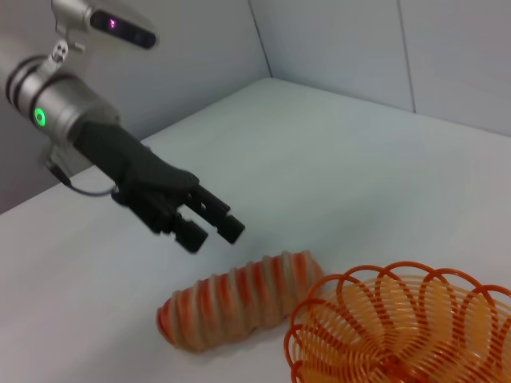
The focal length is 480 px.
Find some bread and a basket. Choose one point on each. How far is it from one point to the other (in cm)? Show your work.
Bread: pixel (239, 307), depth ≈ 39.9 cm
Basket: pixel (407, 331), depth ≈ 34.7 cm
Difference across the image ≈ 12.2 cm
Depth difference = 39.9 − 34.7 = 5.2 cm
Straight-line distance = √(difference across the image² + depth difference²) = √(12.2² + 5.2²) = 13.3 cm
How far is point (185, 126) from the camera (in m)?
0.872
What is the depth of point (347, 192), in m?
0.525
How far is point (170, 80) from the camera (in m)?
0.907
